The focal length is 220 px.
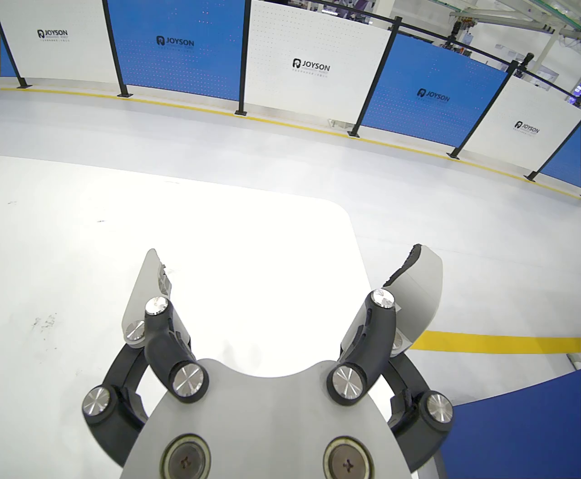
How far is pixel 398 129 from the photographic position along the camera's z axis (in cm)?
247.8

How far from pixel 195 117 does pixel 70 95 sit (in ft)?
4.463

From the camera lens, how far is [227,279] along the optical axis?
309mm

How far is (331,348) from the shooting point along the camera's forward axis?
0.261 m

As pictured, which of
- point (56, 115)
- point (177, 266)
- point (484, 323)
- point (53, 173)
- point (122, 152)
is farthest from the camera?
point (56, 115)

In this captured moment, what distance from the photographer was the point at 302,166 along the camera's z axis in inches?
72.97

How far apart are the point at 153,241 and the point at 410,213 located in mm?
1846

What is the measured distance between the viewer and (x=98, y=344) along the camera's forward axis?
235 millimetres

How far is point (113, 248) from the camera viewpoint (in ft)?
1.054

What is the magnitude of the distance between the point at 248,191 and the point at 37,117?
102.55 inches

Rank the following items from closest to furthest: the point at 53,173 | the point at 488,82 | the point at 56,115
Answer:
1. the point at 53,173
2. the point at 56,115
3. the point at 488,82

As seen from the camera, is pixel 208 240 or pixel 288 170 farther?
pixel 288 170

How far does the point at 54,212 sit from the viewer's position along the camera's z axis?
0.350m

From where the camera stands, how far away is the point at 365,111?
2378 millimetres

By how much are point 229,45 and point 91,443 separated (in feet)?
9.197

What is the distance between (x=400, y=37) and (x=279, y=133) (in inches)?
59.37

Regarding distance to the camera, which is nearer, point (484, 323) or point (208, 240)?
point (208, 240)

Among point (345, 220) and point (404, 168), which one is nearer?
point (345, 220)

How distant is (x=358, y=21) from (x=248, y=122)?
4.796ft

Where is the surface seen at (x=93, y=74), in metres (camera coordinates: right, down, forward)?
(-1.949, -1.764, 2.226)

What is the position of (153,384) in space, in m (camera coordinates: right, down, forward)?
(-0.121, 0.150, 0.217)

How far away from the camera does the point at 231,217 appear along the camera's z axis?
0.394m

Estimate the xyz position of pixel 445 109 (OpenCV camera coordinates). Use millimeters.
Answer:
(1962, -1461, 2306)
